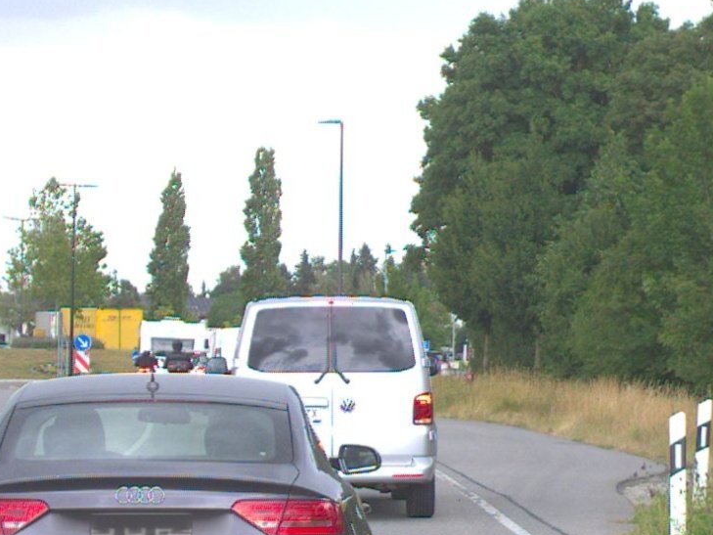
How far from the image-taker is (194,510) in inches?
500

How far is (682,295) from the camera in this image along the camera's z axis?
76154mm

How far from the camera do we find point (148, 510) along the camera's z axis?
41.7ft

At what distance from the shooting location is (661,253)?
3057 inches

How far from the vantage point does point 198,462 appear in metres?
12.9

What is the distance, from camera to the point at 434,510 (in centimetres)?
3040

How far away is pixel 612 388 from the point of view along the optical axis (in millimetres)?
72125

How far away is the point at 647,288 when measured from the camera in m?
76.8

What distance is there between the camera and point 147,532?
12804 millimetres
